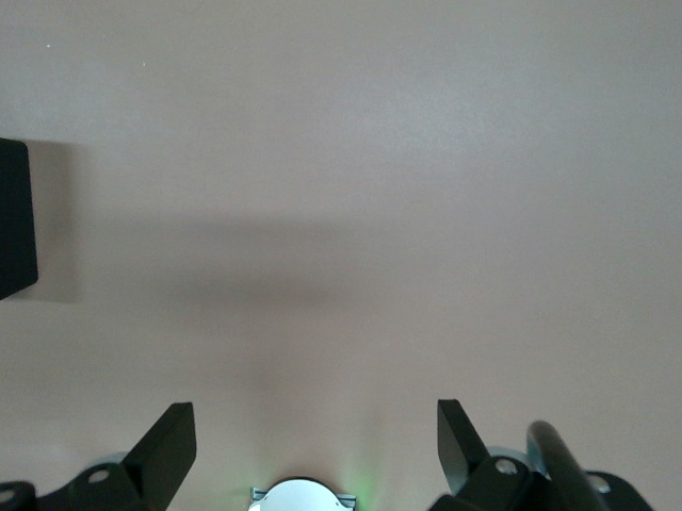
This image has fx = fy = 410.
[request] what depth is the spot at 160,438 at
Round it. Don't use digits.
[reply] Twelve centimetres.
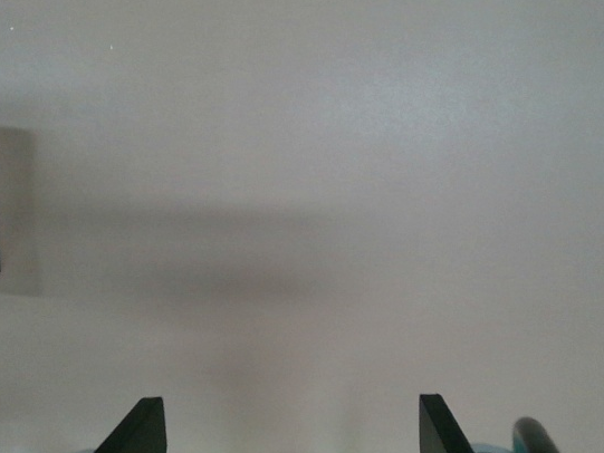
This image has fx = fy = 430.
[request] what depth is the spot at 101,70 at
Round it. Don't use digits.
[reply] Sixty centimetres.
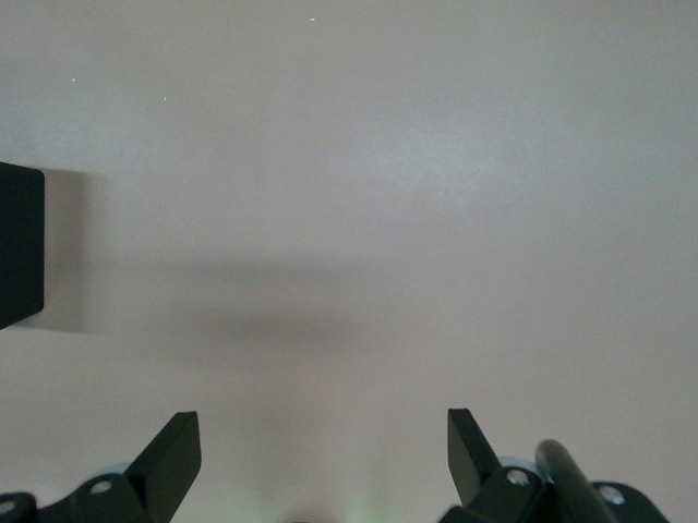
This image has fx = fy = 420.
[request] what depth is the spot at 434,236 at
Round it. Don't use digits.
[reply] Sixty-two centimetres.
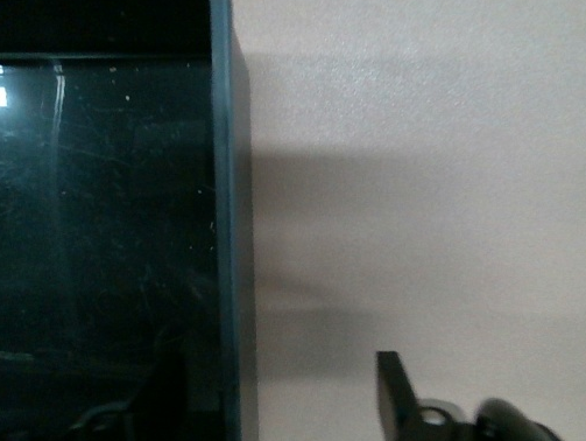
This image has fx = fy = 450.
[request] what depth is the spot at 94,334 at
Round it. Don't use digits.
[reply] Nineteen centimetres.
